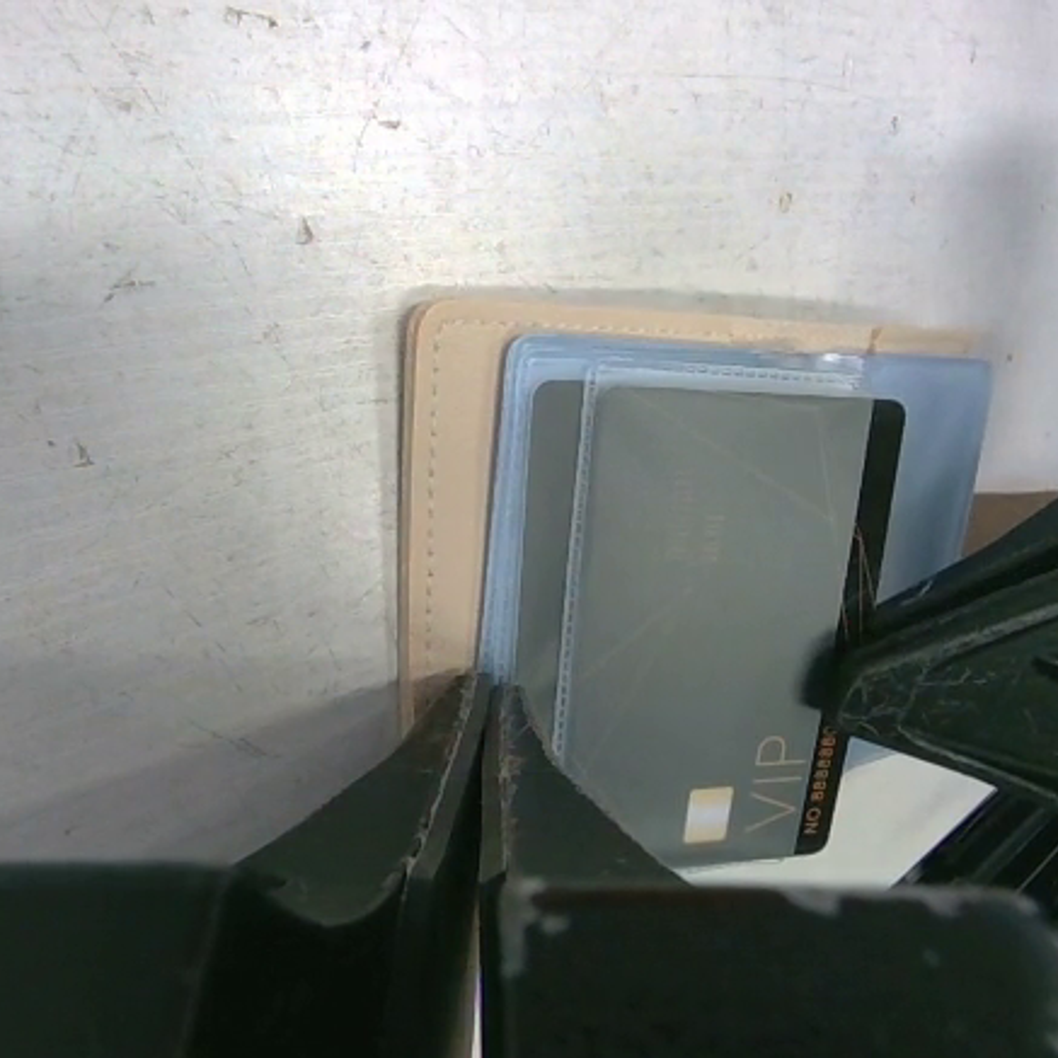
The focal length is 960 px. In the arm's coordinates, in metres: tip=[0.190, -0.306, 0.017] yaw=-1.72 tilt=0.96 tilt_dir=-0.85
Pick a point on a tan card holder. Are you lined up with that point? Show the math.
Tan card holder: at (451, 485)
Where the gripper would land if it went straight down: (463, 692)
Error right in the image ≈ -0.005 m
Error up in the image ≈ 0.034 m
Image right, in the arm's axes = (cos(yaw), sin(yaw)) = (cos(-1.72), sin(-1.72)) = (-0.149, -0.989)
Image up, in the arm's axes = (-sin(yaw), cos(yaw)) = (0.989, -0.149)
Move = error right * image right + error up * image up = -0.005 * (-0.149, -0.989) + 0.034 * (0.989, -0.149) = (0.034, 0.000) m
Target = tip + move = (0.190, -0.306) + (0.034, 0.000) = (0.224, -0.306) m
Distance to move = sqrt(0.034^2 + 0.000^2) = 0.034 m
Lined up (within 0.02 m)? 0.034 >= 0.02, so no
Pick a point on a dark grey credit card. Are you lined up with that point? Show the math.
Dark grey credit card: at (717, 606)
Where the gripper would land if it went straight down: (463, 692)
Error right in the image ≈ 0.038 m
Error up in the image ≈ 0.013 m
Image right, in the arm's axes = (cos(yaw), sin(yaw)) = (cos(-1.72), sin(-1.72)) = (-0.149, -0.989)
Image up, in the arm's axes = (-sin(yaw), cos(yaw)) = (0.989, -0.149)
Move = error right * image right + error up * image up = 0.038 * (-0.149, -0.989) + 0.013 * (0.989, -0.149) = (0.007, -0.040) m
Target = tip + move = (0.190, -0.306) + (0.007, -0.040) = (0.197, -0.346) m
Distance to move = sqrt(0.007^2 + (-0.040)^2) = 0.041 m
Lined up (within 0.02 m)? 0.041 >= 0.02, so no
